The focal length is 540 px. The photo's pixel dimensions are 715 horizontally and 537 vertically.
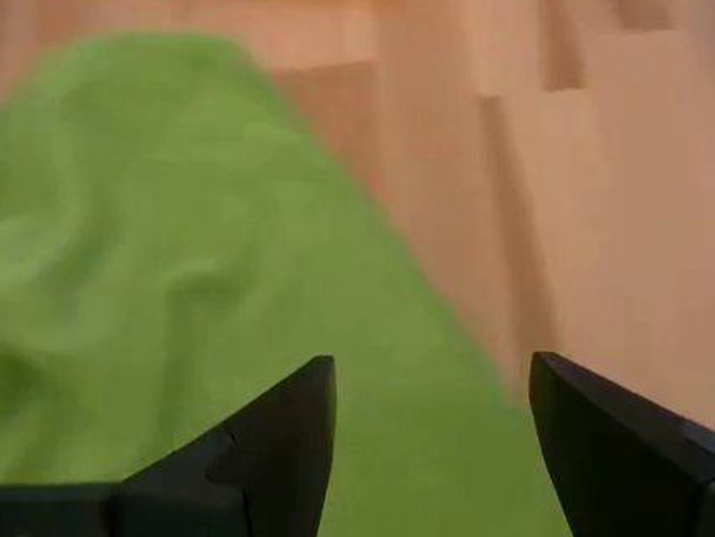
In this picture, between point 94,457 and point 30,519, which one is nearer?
point 30,519

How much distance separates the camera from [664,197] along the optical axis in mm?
205

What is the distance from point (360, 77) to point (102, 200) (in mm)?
123

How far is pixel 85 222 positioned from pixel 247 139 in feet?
0.247

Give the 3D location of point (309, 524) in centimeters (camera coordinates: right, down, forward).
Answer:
(-0.8, 4.0, 8.3)

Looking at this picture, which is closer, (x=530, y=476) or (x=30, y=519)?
(x=30, y=519)

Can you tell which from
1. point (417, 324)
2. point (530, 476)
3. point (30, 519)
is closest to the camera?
point (30, 519)

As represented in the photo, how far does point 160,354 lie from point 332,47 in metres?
0.155

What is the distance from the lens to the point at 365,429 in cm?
18.4

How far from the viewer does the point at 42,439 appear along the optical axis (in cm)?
19.3

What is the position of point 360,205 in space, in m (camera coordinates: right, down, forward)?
(0.002, -0.025, 0.218)

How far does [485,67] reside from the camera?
0.238 m

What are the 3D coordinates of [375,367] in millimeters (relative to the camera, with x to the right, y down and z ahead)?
(7, 35, 192)

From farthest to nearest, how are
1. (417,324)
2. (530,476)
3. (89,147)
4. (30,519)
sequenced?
(89,147) > (417,324) > (530,476) > (30,519)

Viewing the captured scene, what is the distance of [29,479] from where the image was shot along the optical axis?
0.187 meters

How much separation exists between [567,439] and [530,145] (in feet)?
0.526

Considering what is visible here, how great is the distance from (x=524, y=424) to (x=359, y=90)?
155 mm

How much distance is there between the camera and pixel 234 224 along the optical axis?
220mm

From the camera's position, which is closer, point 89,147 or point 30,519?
point 30,519

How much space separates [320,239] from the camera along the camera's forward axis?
0.214 metres

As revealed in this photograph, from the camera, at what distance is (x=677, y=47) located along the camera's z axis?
230mm

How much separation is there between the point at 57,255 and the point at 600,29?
9.96 inches

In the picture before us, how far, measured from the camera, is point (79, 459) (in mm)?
188
